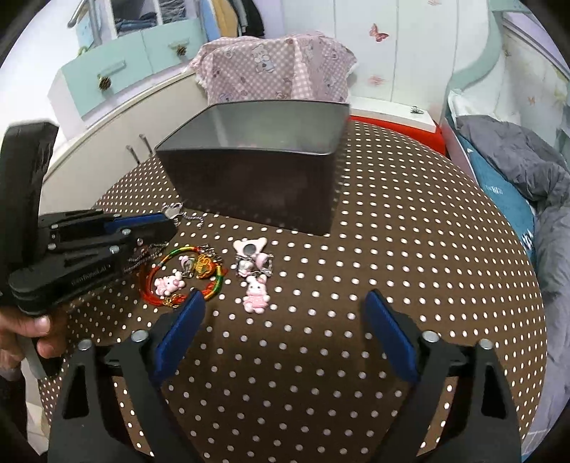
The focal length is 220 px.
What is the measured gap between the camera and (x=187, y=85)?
2.353ft

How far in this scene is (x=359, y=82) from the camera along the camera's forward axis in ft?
3.774

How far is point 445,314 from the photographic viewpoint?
107 mm

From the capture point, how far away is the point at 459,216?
15.4 centimetres

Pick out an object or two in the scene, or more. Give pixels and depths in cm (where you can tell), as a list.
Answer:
- brown polka-dot cloth (392, 249): 14.4 cm
- bed (517, 171)
- bracelet (185, 276)
- charms (255, 274): 14.1 cm

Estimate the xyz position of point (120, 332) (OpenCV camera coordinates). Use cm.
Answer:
(-12.5, 7.6, 12.1)

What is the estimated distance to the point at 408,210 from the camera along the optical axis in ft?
0.539

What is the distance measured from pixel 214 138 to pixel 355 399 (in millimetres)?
182

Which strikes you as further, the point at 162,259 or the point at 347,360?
the point at 162,259

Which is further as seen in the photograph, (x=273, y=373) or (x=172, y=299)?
(x=172, y=299)

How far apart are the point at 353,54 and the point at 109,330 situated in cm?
149.1

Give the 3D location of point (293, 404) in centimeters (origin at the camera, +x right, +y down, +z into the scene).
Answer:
(0.5, 9.1, 9.0)

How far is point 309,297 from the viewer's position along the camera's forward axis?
0.130 meters

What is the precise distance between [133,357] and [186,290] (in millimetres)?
90

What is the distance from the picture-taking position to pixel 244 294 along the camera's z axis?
5.36 inches

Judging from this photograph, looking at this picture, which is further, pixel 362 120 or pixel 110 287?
pixel 362 120

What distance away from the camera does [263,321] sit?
124 mm

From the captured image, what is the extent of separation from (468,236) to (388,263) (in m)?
0.089
